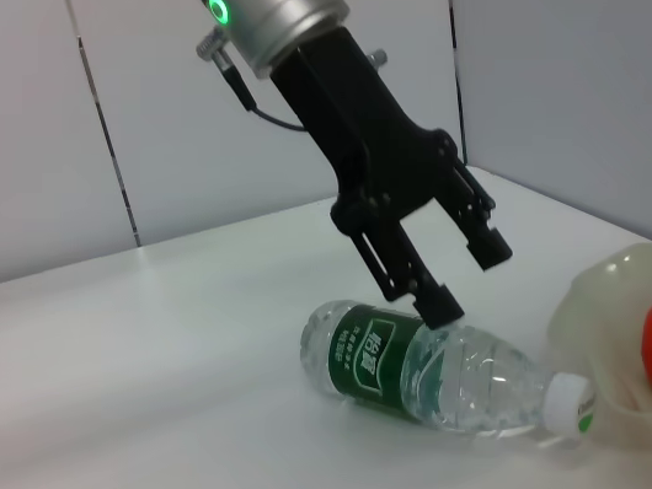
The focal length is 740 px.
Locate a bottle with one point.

(436, 375)

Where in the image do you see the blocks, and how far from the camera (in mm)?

Not in view.

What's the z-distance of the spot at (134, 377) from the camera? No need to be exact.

557 mm.

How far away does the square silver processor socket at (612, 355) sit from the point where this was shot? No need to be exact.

Square silver processor socket not visible.

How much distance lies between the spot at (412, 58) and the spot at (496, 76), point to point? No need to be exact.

105 mm.

